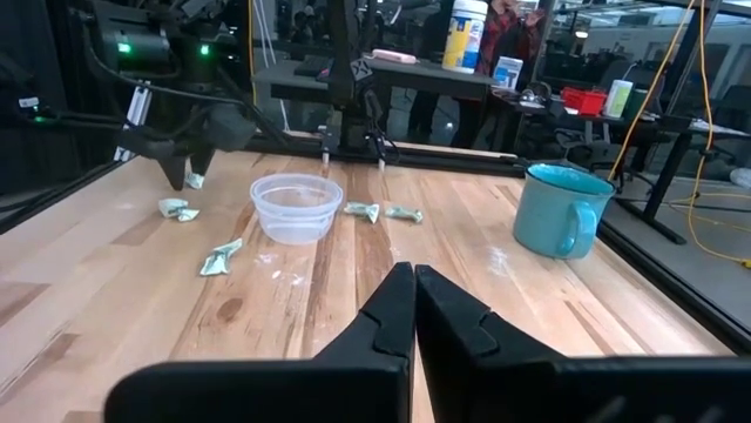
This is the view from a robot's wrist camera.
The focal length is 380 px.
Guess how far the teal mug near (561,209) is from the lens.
The depth is 18.0 inches.

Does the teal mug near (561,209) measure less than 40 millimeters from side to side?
no

